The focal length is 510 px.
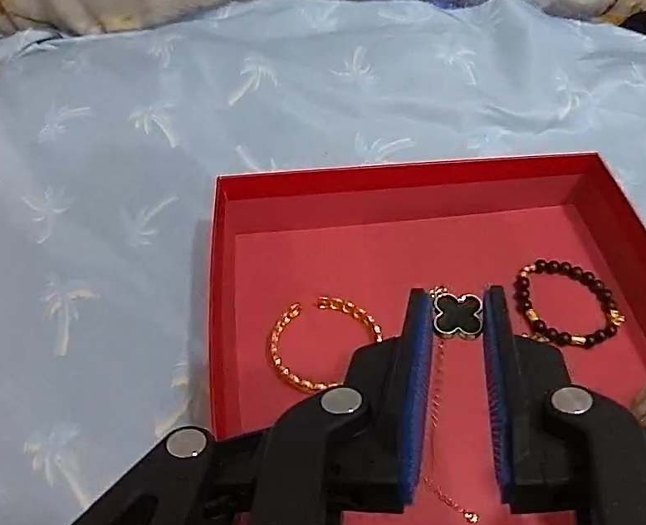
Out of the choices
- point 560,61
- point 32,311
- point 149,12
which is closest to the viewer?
point 32,311

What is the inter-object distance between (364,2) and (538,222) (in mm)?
281

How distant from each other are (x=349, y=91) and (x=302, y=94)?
1.43 inches

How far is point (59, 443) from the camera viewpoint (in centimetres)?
23.9

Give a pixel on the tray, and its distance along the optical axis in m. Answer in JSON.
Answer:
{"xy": [223, 296], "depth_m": 0.261}

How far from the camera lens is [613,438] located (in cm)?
6.5

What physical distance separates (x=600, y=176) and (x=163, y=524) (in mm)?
316

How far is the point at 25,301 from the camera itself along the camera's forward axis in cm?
28.9

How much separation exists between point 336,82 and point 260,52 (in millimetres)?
76

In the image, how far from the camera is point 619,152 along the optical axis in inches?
13.70

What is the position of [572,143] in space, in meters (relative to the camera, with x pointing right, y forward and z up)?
(0.192, 0.355, 0.090)

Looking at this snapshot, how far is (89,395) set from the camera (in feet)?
0.84

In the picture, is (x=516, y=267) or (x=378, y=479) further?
(x=516, y=267)

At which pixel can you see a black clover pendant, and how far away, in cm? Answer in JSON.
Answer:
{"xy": [457, 314], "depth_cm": 12.7}

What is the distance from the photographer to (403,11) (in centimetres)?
43.0

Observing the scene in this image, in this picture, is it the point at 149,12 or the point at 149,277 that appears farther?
the point at 149,12

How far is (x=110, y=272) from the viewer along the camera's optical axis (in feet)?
0.99

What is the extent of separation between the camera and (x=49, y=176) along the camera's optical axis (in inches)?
13.36

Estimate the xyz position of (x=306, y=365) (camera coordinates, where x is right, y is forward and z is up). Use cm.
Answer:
(-1.0, 26.7, -5.4)
